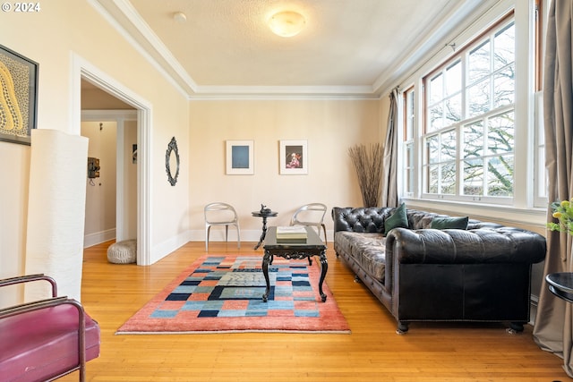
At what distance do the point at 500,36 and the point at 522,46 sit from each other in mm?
482

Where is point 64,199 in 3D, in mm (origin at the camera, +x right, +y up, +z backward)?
(-1548, -56, -1867)

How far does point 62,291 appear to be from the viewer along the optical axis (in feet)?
5.92

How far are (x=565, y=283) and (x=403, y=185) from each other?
10.8 feet

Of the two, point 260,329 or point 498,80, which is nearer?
point 260,329

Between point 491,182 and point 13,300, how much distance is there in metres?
4.07

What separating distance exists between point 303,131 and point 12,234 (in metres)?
4.37

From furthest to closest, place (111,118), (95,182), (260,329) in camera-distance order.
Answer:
(95,182), (111,118), (260,329)

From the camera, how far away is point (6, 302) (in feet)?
5.89

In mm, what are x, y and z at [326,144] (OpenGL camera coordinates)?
(787, 920, -5301)

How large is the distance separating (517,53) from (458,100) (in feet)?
2.81

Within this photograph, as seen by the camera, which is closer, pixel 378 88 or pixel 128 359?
pixel 128 359

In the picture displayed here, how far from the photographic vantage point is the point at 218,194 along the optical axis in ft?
17.5

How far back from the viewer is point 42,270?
5.79ft

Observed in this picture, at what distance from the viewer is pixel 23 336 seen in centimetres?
114

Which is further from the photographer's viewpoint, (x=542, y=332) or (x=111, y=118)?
(x=111, y=118)

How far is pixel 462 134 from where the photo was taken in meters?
3.04

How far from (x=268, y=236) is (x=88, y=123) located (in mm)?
4824

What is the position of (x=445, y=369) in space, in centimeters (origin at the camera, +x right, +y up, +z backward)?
(96, -108, -162)

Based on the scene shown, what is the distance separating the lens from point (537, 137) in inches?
85.4

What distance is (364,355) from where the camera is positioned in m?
1.74

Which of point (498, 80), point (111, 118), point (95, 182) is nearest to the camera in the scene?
point (498, 80)

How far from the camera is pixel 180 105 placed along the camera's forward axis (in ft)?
16.0
